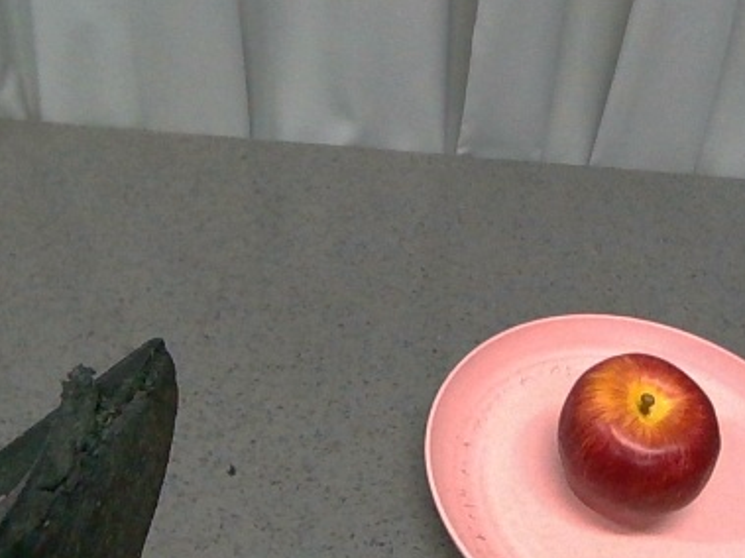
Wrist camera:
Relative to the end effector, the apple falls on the right.
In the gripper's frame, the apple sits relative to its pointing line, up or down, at 8.2 inches down.
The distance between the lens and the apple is 14.8 inches.
